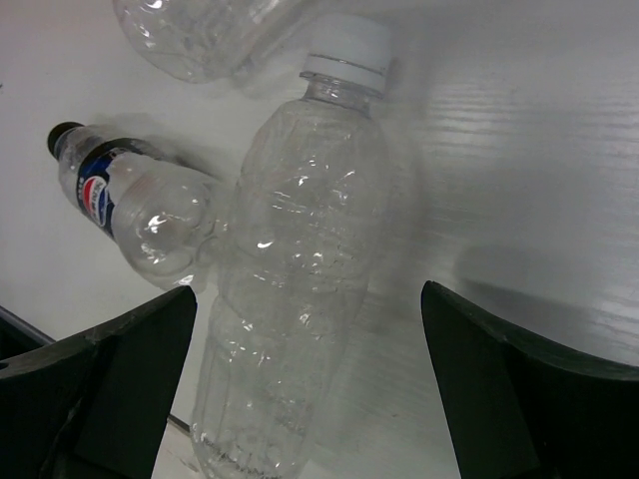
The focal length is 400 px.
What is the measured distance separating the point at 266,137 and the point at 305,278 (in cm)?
5.7

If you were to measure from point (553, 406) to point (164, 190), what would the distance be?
175 millimetres

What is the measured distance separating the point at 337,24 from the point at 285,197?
62 mm

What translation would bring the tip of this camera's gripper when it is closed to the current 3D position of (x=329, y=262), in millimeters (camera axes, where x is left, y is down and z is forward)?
(-9, -11, 12)

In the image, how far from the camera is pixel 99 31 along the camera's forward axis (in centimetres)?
27.0

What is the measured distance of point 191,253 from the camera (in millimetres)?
185

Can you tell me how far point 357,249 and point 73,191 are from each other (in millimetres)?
163

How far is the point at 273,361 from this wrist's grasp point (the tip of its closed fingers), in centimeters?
4.2

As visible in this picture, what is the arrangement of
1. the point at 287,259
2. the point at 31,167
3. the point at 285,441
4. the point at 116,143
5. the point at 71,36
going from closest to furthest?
the point at 287,259, the point at 285,441, the point at 116,143, the point at 71,36, the point at 31,167

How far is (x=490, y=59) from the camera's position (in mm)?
150

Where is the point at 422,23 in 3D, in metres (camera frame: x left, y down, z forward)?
(-0.042, -0.090, 0.161)

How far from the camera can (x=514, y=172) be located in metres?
0.150

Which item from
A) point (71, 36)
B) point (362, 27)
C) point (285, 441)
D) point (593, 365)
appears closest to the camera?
point (593, 365)

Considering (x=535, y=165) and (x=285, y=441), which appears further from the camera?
(x=285, y=441)

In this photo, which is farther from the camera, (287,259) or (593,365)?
(287,259)

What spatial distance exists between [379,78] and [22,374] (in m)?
0.132

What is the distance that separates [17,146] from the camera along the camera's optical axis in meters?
0.352

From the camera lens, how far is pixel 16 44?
329 mm

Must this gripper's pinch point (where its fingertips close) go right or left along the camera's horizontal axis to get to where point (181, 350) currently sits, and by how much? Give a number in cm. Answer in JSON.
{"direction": "left", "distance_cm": 4.3}

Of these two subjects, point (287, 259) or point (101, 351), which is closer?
point (101, 351)

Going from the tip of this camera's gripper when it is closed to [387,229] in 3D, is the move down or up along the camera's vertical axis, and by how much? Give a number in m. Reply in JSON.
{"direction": "up", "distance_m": 0.025}

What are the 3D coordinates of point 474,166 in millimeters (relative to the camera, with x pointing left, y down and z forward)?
(-61, -31, 158)

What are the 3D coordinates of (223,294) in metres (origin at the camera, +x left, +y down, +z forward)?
(0.041, 0.022, 0.166)

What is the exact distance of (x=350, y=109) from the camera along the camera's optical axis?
0.468ft

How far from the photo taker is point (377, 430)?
197 mm

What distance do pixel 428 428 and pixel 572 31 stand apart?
0.171 metres

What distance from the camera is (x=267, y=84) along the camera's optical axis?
8.03 inches
